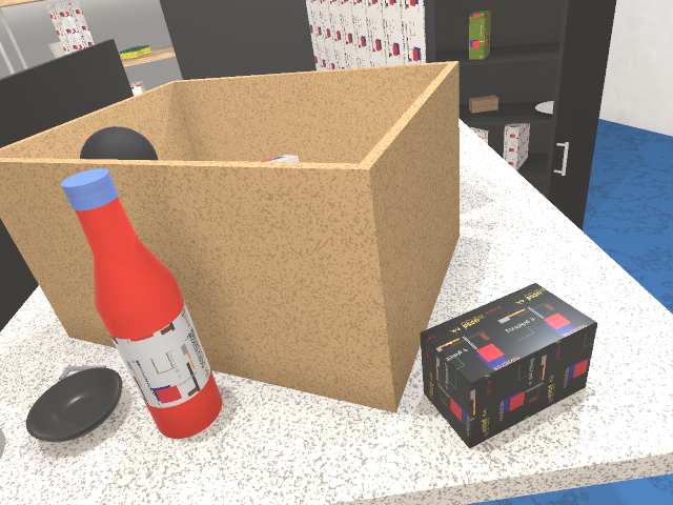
* **the bottle at (x=144, y=312) distance to camera:** 33.9 cm
* **the bowl at (x=75, y=405) distance from the box at (x=506, y=361):** 39.7 cm
* **closer one (the surface at (x=342, y=2), the surface at (x=423, y=98)):** the surface at (x=423, y=98)
* **lens-to-bowl at (x=75, y=405) distance:** 45.2 cm
